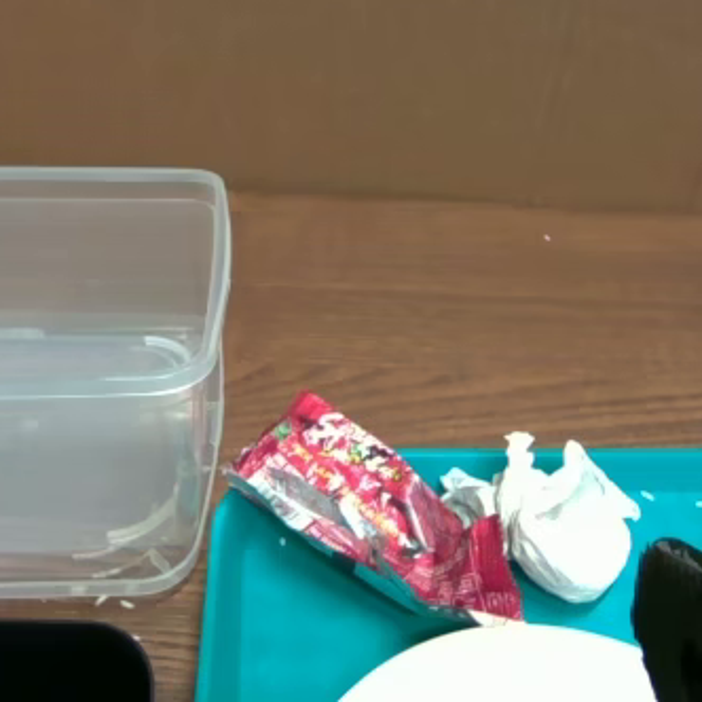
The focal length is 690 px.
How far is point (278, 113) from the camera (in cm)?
58.4
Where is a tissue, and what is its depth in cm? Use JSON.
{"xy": [565, 510], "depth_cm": 28.1}
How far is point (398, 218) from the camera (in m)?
0.582
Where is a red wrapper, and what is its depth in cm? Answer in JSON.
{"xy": [339, 487], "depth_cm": 29.1}
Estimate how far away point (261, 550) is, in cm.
29.0
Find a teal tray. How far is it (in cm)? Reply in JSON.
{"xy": [301, 629], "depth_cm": 26.2}
